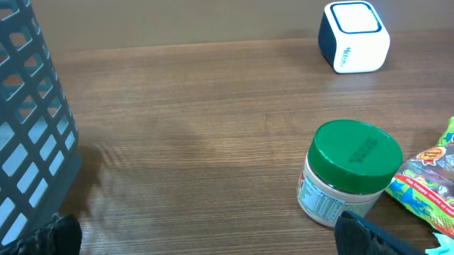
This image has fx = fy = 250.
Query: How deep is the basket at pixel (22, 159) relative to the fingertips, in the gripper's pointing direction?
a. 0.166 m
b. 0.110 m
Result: b
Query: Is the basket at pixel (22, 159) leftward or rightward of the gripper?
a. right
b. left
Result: b
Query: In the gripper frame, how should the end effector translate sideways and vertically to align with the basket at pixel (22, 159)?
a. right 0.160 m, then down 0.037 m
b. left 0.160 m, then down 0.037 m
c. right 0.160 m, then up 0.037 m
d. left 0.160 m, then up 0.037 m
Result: b
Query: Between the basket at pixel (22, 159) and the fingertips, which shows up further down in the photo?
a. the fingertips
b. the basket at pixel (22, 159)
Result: a
